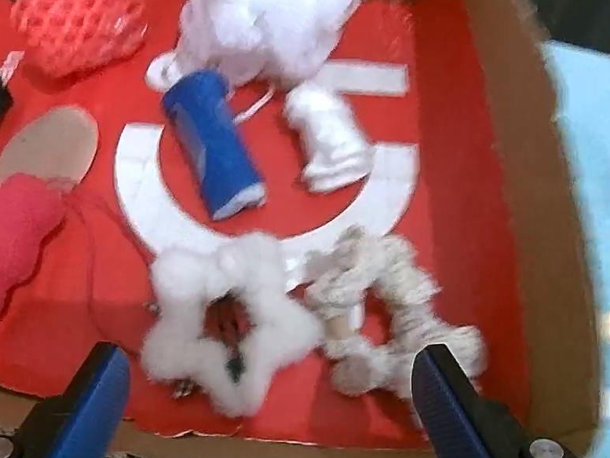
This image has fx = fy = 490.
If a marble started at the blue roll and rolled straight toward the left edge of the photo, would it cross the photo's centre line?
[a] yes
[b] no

[b]

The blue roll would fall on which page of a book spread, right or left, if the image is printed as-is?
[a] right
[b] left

[b]

